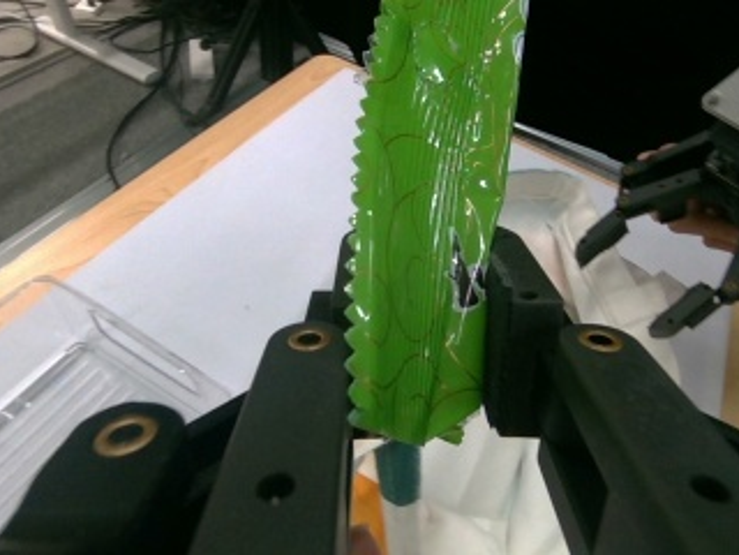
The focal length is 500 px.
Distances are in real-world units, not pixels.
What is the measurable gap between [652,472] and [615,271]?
0.347 metres

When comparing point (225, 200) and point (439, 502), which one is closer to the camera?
point (439, 502)

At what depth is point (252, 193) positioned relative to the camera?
0.484 metres

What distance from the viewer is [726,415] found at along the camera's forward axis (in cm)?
40.0

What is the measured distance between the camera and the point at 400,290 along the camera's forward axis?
0.076 metres

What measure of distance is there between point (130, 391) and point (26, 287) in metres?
0.131

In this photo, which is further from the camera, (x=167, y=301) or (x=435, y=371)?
(x=167, y=301)

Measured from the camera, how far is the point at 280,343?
0.078m

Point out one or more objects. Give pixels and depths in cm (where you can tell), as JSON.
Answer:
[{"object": "clear plastic tray", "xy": [31, 357]}, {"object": "green snack packet", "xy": [435, 197], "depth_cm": 7.8}]

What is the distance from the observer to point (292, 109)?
1.871ft

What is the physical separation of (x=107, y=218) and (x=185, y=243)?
3.09 inches

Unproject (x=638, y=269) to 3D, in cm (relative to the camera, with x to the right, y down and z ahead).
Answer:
(20.5, -0.6, 37.1)

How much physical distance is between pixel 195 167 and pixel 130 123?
4.003 ft

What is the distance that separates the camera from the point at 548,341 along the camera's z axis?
8.0cm

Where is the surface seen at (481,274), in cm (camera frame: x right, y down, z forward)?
(1.9, -0.1, 8.5)

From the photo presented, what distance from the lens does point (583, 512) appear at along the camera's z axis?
0.069m

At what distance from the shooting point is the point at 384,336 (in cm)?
7.5

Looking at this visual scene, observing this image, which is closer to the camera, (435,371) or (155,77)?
(435,371)
